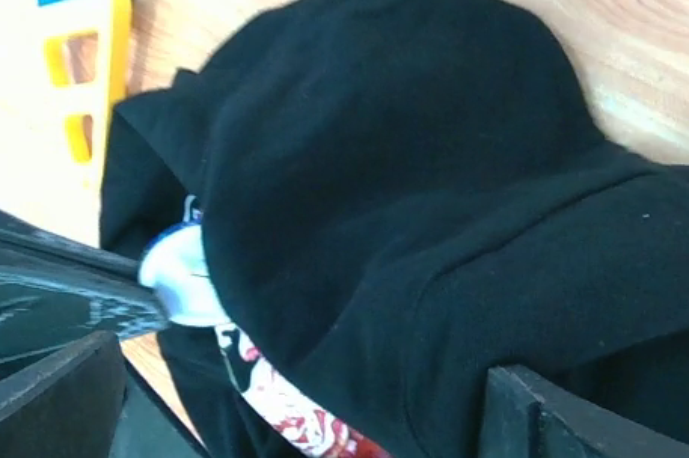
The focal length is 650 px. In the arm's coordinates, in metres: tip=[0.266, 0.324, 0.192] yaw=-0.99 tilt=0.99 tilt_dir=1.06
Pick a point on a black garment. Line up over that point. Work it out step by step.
Black garment: at (522, 270)
Where the gripper would land: (526, 295)
Gap right in the image ~ 0.032 m
Gap up in the image ~ 0.016 m
Image right, in the arm's axes = (cos(yaw), sin(yaw)) = (cos(-0.99), sin(-0.99)) = (0.549, -0.836)
Image up, in the arm's axes = (-sin(yaw), cos(yaw)) = (0.836, 0.549)
Move = gap right * image right + gap up * image up = 0.032 * (0.549, -0.836) + 0.016 * (0.836, 0.549) = (0.031, -0.018) m
Target = tip + move = (0.266, 0.324) + (0.031, -0.018) = (0.297, 0.306) m
Length of the move = sqrt(0.031**2 + (-0.018)**2) = 0.036 m
Lined up before moving (within 0.02 m)? 0.036 >= 0.02, so no
